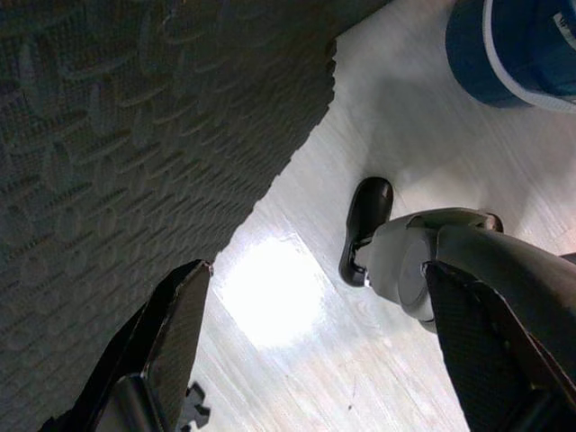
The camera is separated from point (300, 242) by 0.651 m.
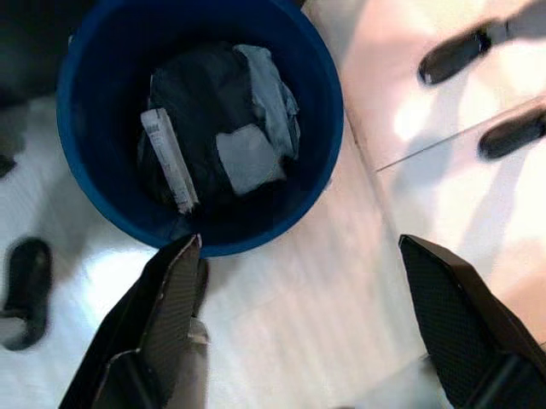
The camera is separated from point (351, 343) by 0.669 m.
